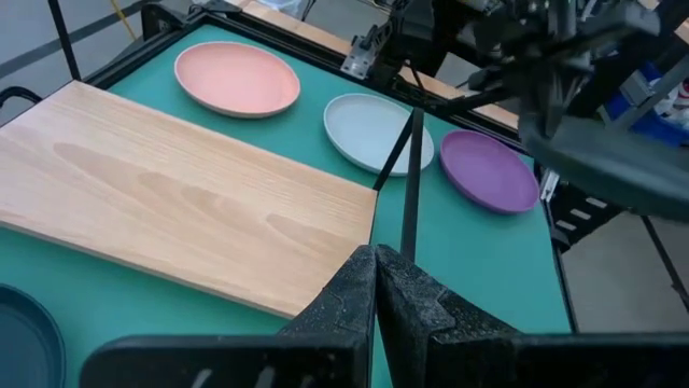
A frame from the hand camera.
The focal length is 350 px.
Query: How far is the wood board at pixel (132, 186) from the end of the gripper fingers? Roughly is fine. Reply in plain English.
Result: Estimated at 34 cm.
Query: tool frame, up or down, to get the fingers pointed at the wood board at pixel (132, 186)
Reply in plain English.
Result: You'd move down.
